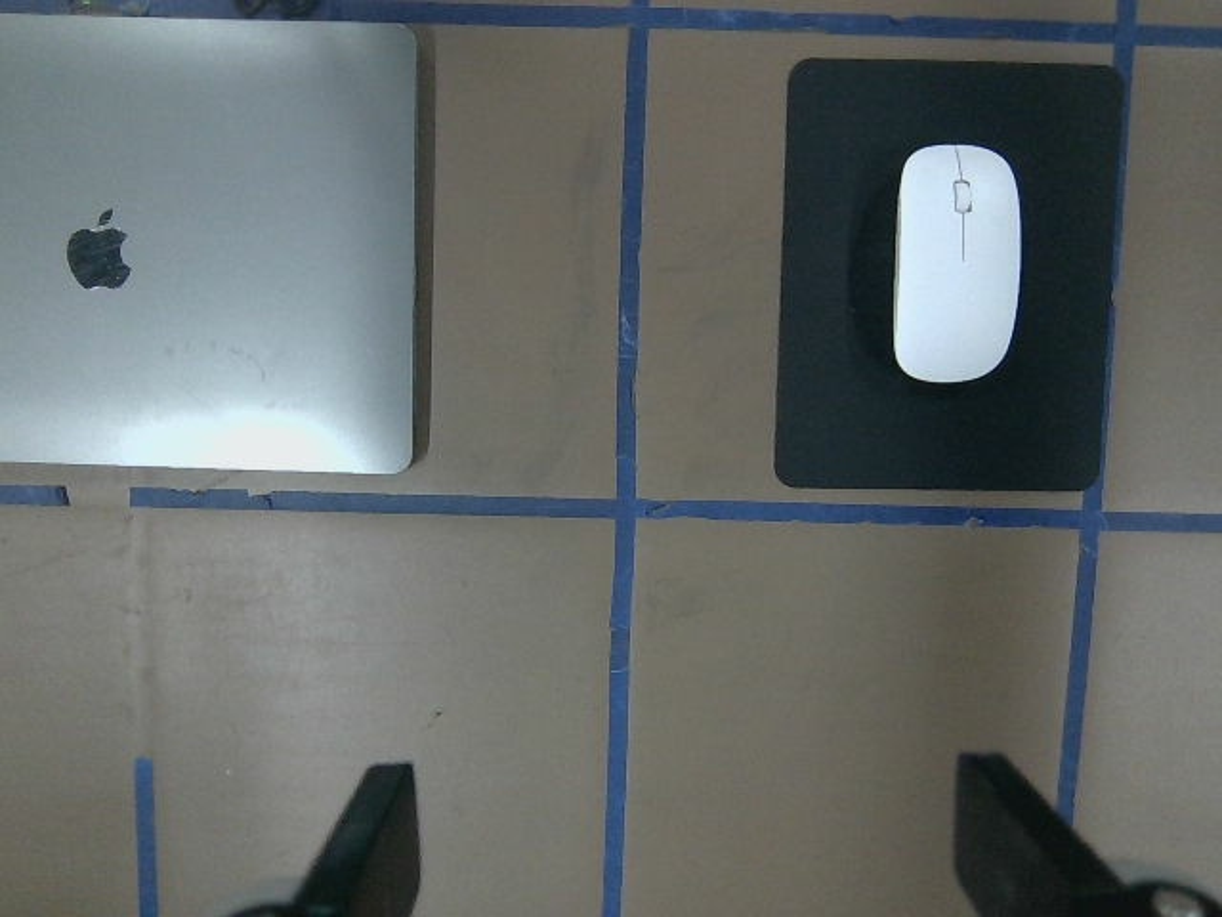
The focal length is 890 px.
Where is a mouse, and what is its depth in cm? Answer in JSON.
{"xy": [955, 262], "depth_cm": 41.0}
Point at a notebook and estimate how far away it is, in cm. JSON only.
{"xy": [230, 344], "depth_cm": 43.2}
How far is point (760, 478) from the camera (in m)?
0.449
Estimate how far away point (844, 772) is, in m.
0.465
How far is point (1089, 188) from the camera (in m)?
0.434
